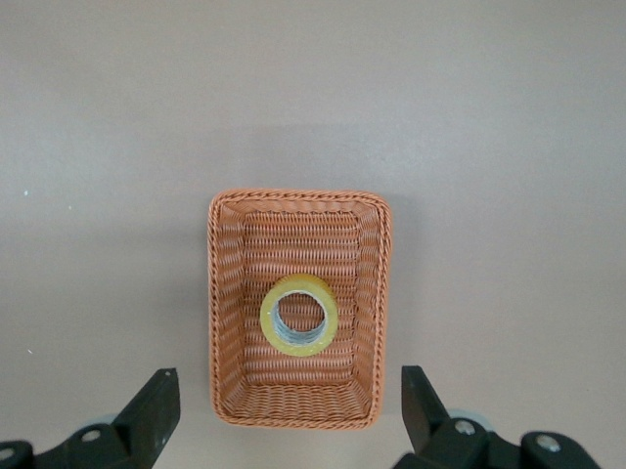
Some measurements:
**If I'm looking through this camera, how far away is the tape at x=299, y=316?
(1) 27.1 cm
(2) 58.2 cm
(3) 12.6 cm**
(2) 58.2 cm

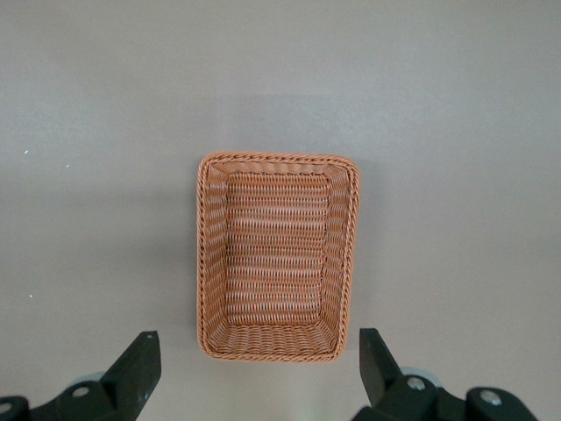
**If I'm looking through this camera, how far away is the basket at x=276, y=254?
(1) 32.8 cm
(2) 58.9 cm**
(2) 58.9 cm

